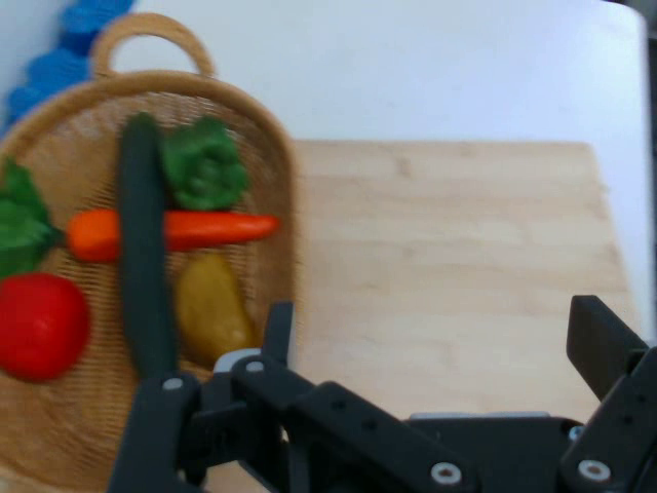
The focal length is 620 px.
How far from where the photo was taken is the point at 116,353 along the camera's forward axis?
50.8cm

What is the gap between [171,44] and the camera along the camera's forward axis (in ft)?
2.268

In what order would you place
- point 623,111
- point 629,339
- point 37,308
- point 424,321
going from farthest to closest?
point 623,111 → point 424,321 → point 37,308 → point 629,339

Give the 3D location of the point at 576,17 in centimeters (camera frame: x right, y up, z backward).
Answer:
(28.8, 26.6, -73.1)

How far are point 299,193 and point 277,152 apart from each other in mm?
58

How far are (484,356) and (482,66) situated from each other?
0.339 meters

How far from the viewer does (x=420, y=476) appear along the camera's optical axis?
0.093 metres

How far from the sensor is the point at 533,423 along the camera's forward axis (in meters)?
0.116

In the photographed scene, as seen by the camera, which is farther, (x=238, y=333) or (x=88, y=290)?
(x=88, y=290)

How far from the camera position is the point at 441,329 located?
1.738ft

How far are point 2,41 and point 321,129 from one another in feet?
1.233

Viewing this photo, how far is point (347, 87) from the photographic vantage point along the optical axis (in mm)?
669

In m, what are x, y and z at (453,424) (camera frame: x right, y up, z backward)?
(0.023, -0.034, -0.117)

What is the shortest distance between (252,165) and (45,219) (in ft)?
0.603

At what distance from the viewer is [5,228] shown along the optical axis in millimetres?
507

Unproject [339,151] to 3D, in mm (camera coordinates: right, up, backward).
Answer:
(10, 95, -625)

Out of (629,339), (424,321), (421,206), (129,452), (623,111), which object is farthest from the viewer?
(623,111)

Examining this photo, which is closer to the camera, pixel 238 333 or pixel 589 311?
pixel 589 311

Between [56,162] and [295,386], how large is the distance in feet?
1.686

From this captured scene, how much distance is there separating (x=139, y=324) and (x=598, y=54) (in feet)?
1.879

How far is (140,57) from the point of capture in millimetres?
682

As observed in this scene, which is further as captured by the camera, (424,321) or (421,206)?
(421,206)

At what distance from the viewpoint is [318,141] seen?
2.070 feet
